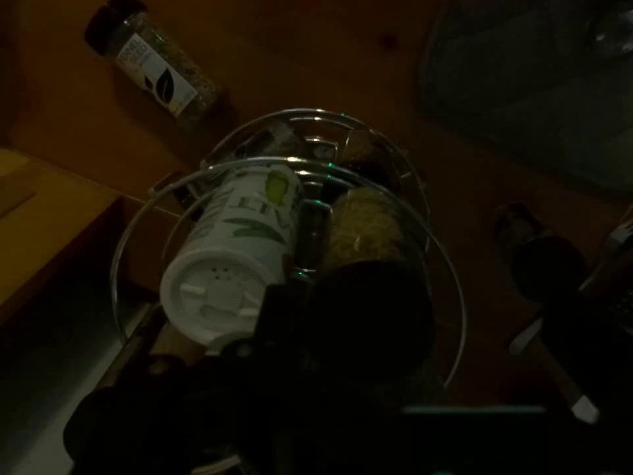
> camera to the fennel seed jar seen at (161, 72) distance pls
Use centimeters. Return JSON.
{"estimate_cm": 32.2}
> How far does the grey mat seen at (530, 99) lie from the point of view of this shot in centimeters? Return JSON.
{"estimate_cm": 34.3}
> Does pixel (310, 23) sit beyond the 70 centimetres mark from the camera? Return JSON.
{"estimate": false}
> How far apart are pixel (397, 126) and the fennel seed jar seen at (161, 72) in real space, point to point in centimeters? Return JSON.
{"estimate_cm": 17.2}
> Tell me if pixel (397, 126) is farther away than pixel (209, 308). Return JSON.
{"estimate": true}
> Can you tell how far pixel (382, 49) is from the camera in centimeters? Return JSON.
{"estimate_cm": 34.5}
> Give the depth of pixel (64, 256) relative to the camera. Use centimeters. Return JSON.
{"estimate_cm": 33.8}
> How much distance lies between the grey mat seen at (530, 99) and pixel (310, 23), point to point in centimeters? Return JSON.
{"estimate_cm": 16.6}
